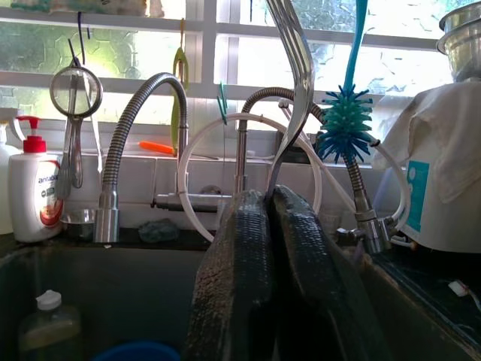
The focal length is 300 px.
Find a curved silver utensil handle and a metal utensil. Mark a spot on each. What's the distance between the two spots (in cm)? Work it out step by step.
Curved silver utensil handle: pixel (76, 150), depth ~ 49.5 cm
Metal utensil: pixel (80, 107), depth ~ 48.6 cm
Difference in the image plane ~ 7.1 cm
Depth difference = 49.5 - 48.6 = 0.9 cm
Distance = sqrt(difference in the image plane**2 + depth difference**2) = sqrt(7.1**2 + 0.9**2) = 7.2 cm
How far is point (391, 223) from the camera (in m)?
0.38
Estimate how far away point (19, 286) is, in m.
0.43
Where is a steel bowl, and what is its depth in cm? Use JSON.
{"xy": [77, 221], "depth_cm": 49.1}
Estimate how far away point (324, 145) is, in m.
0.34
